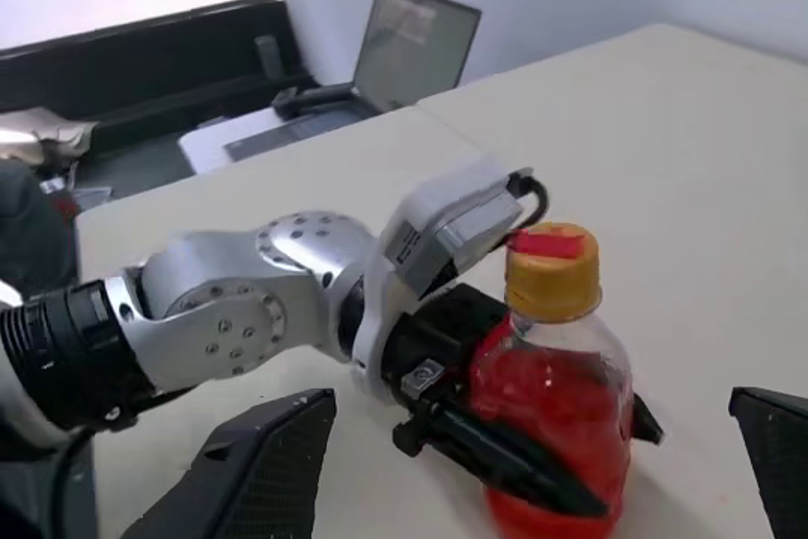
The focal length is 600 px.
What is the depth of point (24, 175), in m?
1.37
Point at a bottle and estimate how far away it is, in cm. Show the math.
Pixel: (554, 423)
Endpoints: (473, 408), (632, 388)
Span in the image = sqrt((632 - 473)**2 + (408 - 388)**2) = 160 px
Actual span ~ 5.9 cm
Distance = focal length * actual span / span in the image = 600 * 5.9 / 160 = 22.1 cm
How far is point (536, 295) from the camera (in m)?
0.19
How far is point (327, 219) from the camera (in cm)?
28.7
